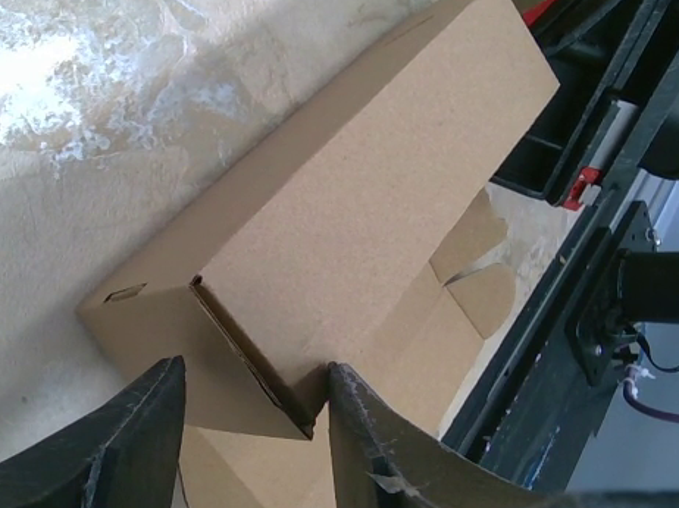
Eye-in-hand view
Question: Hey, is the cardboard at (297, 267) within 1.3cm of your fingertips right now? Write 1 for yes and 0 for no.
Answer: 0

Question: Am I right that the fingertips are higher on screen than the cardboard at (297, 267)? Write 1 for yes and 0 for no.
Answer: 0

